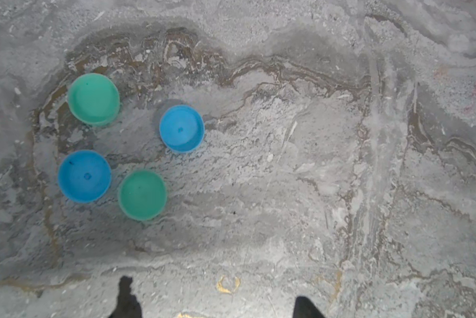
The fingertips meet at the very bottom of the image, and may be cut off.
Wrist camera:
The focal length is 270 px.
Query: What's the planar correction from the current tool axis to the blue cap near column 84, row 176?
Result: Left by 7cm, then up by 2cm
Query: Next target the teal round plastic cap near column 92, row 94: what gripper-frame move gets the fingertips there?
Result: Left by 7cm, then up by 5cm, then forward by 9cm
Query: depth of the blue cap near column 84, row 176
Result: 14cm
